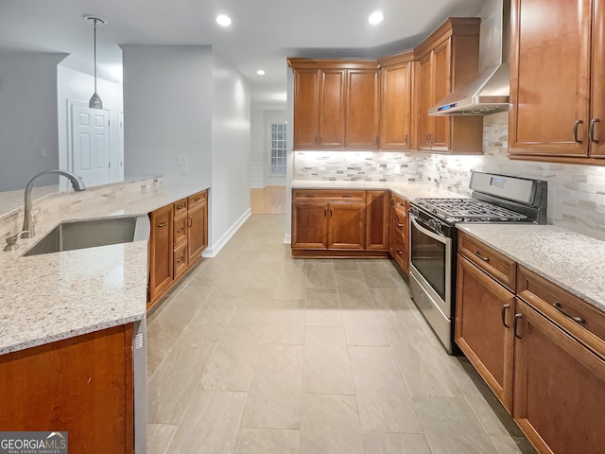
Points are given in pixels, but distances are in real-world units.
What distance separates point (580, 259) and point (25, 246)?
2.42 m

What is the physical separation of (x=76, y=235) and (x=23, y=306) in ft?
5.97

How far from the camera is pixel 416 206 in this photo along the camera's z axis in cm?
350

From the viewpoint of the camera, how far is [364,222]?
200 inches

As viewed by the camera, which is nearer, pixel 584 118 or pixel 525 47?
pixel 584 118

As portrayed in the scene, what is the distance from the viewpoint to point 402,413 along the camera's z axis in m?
2.14

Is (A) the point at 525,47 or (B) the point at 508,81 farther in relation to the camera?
(B) the point at 508,81

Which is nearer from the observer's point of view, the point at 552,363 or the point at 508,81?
the point at 552,363

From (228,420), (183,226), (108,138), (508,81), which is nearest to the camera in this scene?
(228,420)

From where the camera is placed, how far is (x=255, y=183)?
1300cm

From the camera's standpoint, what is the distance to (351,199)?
5055 mm

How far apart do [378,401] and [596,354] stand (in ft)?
3.79

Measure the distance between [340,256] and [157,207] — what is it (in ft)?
8.15

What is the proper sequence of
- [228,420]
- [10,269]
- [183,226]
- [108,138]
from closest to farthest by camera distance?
[10,269], [228,420], [183,226], [108,138]

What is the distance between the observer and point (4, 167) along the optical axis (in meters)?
5.97

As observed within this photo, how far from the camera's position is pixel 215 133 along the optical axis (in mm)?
5250

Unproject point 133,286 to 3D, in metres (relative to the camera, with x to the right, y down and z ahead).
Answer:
(-0.54, 0.19, 1.41)

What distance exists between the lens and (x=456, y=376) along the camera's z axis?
2.50m

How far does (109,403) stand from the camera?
1.16 m

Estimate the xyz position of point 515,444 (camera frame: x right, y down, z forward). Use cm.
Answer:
(92, 94, 190)

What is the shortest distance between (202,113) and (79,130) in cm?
244

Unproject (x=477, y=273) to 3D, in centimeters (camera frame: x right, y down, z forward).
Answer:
(92, 25, 231)

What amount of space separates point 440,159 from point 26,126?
5.33 m
